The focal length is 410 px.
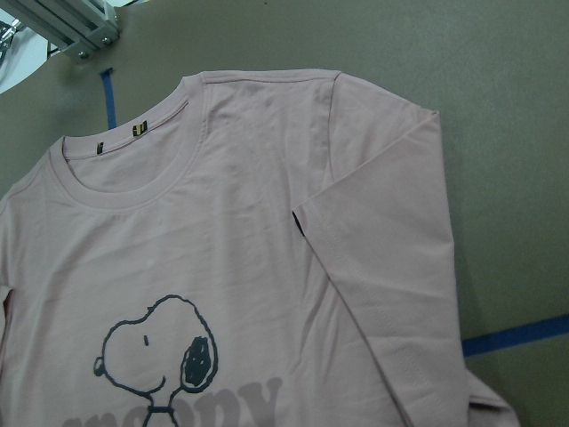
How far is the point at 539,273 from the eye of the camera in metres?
0.25

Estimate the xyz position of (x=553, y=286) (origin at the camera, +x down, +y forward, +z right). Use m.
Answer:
(0.044, 0.242, 0.158)

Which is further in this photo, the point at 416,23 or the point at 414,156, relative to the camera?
the point at 416,23

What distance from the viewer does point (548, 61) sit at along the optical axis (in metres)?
0.27

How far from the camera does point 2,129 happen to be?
483mm

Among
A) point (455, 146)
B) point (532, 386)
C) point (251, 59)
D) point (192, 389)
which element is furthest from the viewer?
point (251, 59)

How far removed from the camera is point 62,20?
0.40 metres

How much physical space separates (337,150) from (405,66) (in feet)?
0.27

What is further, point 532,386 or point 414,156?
point 414,156

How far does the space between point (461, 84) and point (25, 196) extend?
1.428ft

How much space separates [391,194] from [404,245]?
0.04 m

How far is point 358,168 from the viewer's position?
301 mm

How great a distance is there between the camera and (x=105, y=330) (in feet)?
1.17

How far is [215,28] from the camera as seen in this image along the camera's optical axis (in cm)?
39.5

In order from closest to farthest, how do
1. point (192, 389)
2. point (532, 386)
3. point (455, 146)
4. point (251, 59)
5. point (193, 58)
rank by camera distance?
point (532, 386)
point (455, 146)
point (192, 389)
point (251, 59)
point (193, 58)

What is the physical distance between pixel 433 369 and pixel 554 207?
0.405 feet

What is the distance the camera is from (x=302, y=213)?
30.9 centimetres

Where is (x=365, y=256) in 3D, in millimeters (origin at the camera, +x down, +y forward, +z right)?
(31, 283, 55)

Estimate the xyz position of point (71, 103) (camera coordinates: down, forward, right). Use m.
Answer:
(-0.118, 0.447, -0.233)

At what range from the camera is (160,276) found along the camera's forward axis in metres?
0.35

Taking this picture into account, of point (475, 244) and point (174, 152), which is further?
point (174, 152)

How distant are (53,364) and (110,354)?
0.07 meters

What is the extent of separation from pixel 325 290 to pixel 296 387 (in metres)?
0.07
